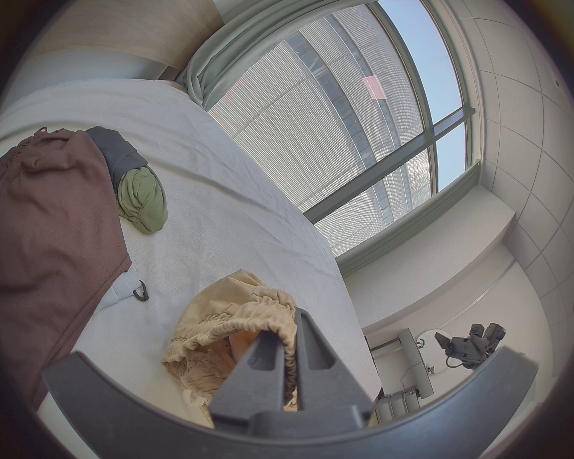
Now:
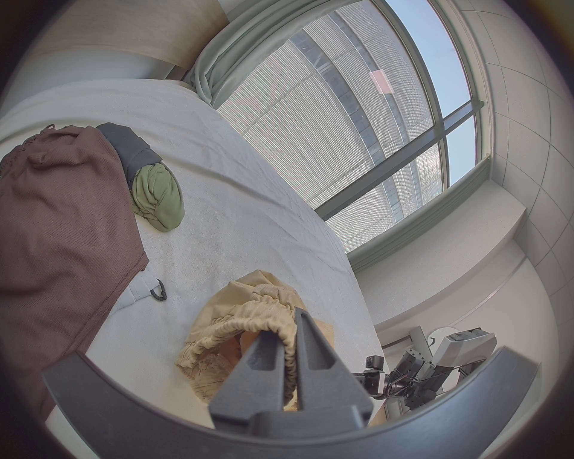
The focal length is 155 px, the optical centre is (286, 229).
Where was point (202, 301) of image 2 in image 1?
[182, 302]
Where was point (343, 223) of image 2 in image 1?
[333, 225]
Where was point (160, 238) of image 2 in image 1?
[142, 240]
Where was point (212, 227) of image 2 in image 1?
[195, 230]
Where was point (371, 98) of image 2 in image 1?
[362, 104]
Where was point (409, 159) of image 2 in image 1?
[399, 164]
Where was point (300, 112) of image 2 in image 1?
[290, 116]
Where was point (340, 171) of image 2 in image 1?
[329, 175]
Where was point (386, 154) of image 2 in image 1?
[377, 158]
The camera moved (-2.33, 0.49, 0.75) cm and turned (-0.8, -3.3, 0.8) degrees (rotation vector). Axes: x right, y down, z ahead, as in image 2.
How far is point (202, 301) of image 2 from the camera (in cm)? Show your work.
In image 1: (182, 302)
Lens distortion: too large to triangulate
Depth ≈ 21.7 cm
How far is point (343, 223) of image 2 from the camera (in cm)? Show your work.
In image 1: (333, 225)
Lens distortion: small
With the camera's turn undone = (333, 225) rotated by (0.8, 3.3, -0.8) degrees = (343, 222)
Disparity in y = 222 − 223 = -1 px, too small to triangulate
Depth ≈ 164.6 cm
